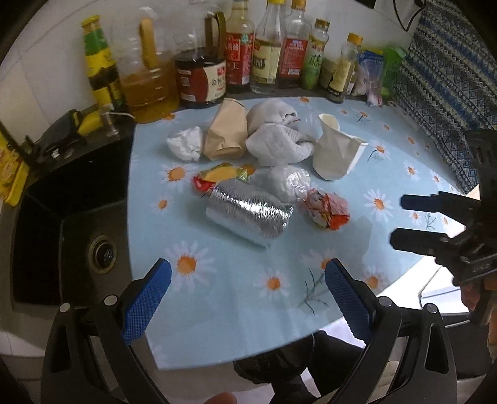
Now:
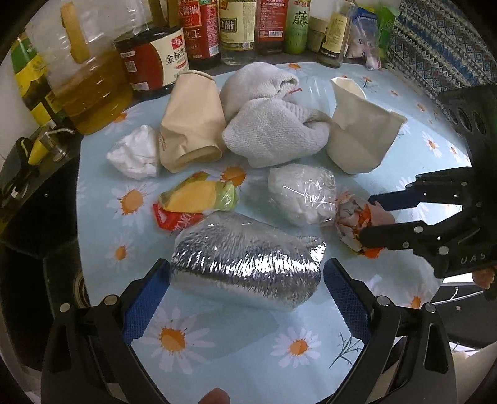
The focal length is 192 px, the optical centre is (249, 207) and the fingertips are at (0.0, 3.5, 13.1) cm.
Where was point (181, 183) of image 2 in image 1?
[214, 167]
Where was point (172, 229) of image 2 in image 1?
[205, 191]
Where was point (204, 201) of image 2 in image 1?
[228, 177]
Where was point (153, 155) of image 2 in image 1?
[199, 146]
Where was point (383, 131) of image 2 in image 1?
[347, 152]
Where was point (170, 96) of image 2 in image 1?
[217, 112]
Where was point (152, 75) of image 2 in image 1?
[199, 92]
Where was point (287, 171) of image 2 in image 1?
[280, 167]
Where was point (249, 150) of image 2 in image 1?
[259, 152]
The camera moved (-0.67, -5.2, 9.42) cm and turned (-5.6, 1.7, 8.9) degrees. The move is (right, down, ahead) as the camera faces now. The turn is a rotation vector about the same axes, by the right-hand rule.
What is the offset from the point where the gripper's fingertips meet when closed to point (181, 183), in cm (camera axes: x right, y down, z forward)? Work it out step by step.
Same point in image 1: (214, 167)
Lens distortion: small
Without the rotation = (214, 167) rotated by (5.6, -1.7, -8.9) degrees = (200, 153)
Disparity in y = 153 - 183 = -30 px
Pixels from centre = 153 - 207 = -54 px
Depth = (focal length * move down - pixels from centre * move ahead) / disparity = (192 * (-5.2) - (-54) * 9.42) / (-30) = (-998.4 - (-508.68)) / (-30) = -489.72 / (-30) = 16.3 cm
Right of the camera ~ -6.1 cm
Down from the camera ~ -2.1 cm
Offset = (right, down, depth) - fingertips = (-6.1, -2.1, 16.3) - (0.0, 3.5, 13.1) = (-6.1, -5.6, 3.2) cm
Is that point where the fingertips would close? no
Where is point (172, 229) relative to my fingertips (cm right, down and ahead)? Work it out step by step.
Same point in image 1: (205, 191)
Lens distortion: small
Without the rotation = (205, 191) rotated by (5.6, -1.7, -8.9) degrees = (195, 179)
Disparity in y = 179 - 229 = -50 px
Pixels from centre = 179 - 207 = -28 px
Depth = (focal length * move down - pixels from centre * move ahead) / disparity = (192 * (-5.2) - (-28) * 9.42) / (-50) = (-998.4 - (-263.76)) / (-50) = -734.64 / (-50) = 14.7 cm
Right of the camera ~ -6.3 cm
Down from the camera ~ 1.7 cm
Offset = (right, down, depth) - fingertips = (-6.3, 1.7, 14.7) - (0.0, 3.5, 13.1) = (-6.3, -1.8, 1.6) cm
Is that point where the fingertips would close? no
